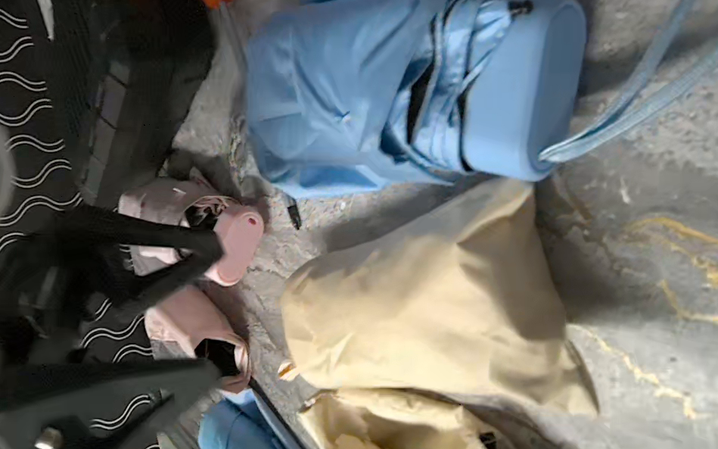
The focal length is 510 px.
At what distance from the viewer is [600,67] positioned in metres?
0.180

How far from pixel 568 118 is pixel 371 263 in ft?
0.307

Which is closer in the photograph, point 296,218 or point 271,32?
point 271,32

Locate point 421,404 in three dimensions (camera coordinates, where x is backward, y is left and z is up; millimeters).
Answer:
(-279, -30, -88)

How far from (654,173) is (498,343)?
7.0cm

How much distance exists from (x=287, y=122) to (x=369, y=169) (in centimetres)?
5.0

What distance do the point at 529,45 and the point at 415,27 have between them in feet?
0.120

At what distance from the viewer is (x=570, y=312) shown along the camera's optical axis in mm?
211

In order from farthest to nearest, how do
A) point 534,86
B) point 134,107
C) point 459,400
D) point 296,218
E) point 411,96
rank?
point 134,107 > point 296,218 > point 459,400 > point 411,96 > point 534,86

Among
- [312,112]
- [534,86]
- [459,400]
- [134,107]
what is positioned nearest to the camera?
[534,86]

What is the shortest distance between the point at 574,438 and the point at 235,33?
0.952ft

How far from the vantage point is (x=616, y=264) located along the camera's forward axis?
0.194m

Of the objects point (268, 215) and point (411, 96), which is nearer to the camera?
point (411, 96)

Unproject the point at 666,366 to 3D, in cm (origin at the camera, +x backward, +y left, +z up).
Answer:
(-19.0, -10.1, -4.4)

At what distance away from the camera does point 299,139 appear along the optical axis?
0.776 feet

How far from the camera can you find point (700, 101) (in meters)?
0.163

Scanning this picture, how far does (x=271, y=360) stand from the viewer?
424mm

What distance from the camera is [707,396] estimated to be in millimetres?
183

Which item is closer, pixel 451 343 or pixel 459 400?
pixel 451 343

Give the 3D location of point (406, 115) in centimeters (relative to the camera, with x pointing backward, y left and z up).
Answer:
(-18.2, -1.5, 3.6)

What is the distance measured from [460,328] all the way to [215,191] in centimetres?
28.1

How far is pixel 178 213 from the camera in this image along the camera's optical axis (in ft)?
1.237

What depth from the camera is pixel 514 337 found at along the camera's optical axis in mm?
181
